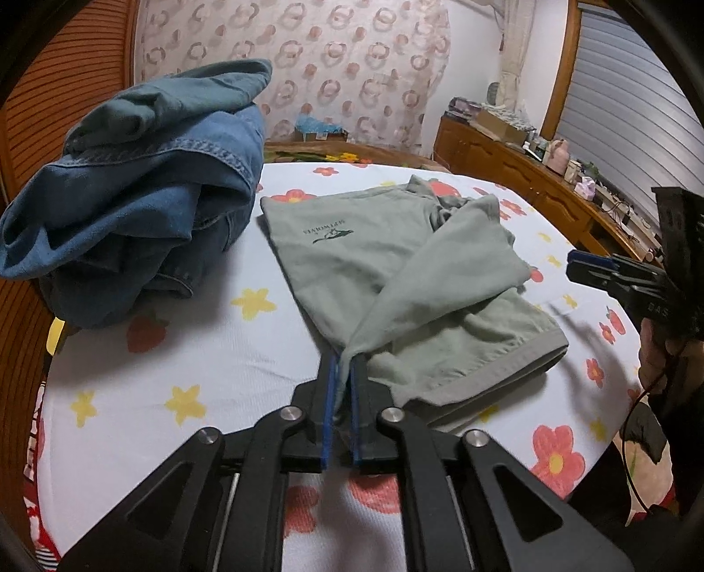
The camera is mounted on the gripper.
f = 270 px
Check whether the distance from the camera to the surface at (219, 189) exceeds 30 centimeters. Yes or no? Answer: no
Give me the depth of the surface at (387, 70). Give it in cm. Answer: 149.1 centimeters
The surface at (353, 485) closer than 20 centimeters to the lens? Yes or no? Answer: yes
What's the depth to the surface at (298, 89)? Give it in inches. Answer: 59.1 inches
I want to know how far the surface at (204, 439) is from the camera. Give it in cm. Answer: 6.0 centimeters
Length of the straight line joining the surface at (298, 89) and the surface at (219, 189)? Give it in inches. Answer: 78.7 inches
